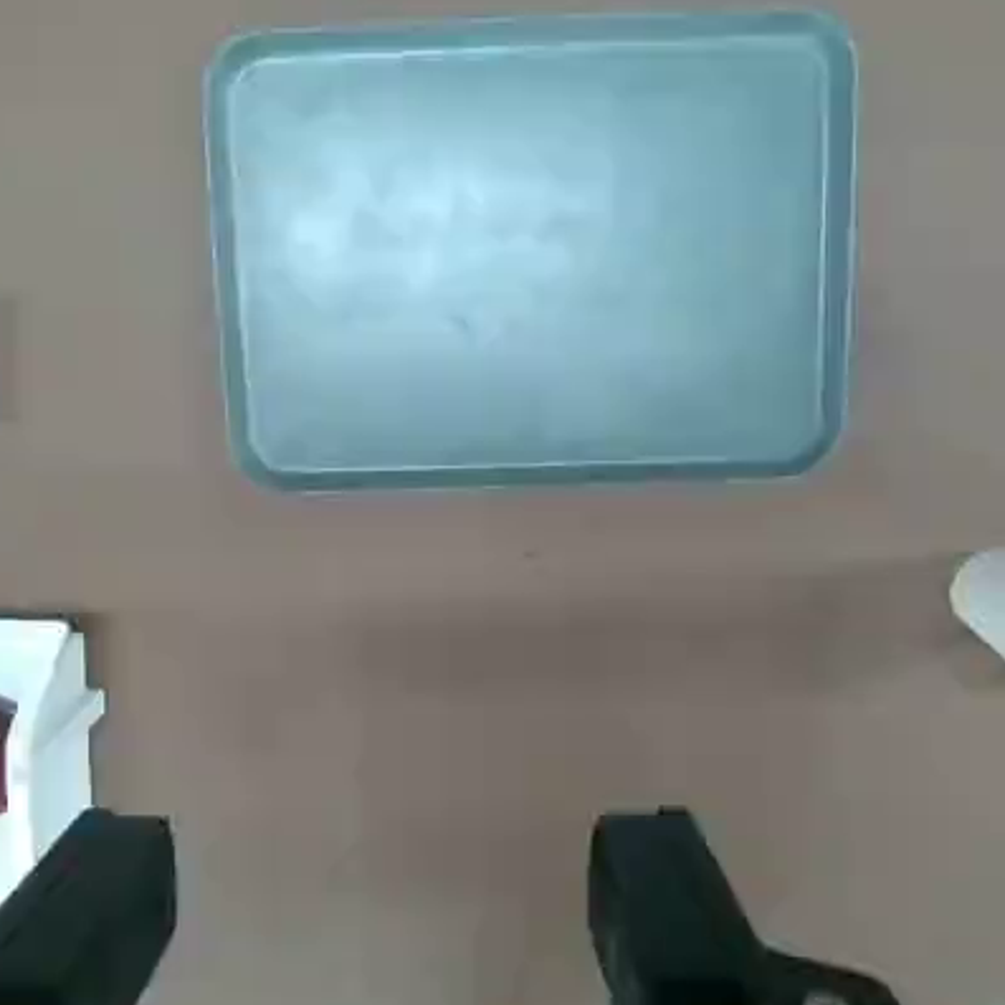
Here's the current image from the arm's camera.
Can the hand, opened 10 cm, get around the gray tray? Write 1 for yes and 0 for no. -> 0
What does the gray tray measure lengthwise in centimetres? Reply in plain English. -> close to 35 cm
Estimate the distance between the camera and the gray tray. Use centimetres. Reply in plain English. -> Roughly 54 cm.
